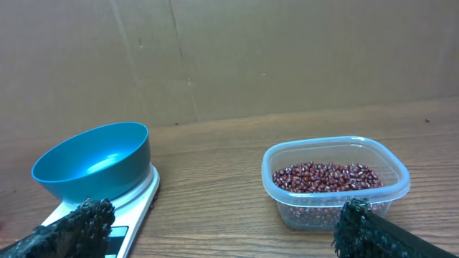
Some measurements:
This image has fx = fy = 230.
Would tapping the blue bowl at (99, 161) from the left move it closer to the middle of the image?
A. no
B. yes
B
If the image centre were the origin and the x-axis pointed left, would the white scale at (133, 203)'s x value be negative or positive?
A. negative
B. positive
B
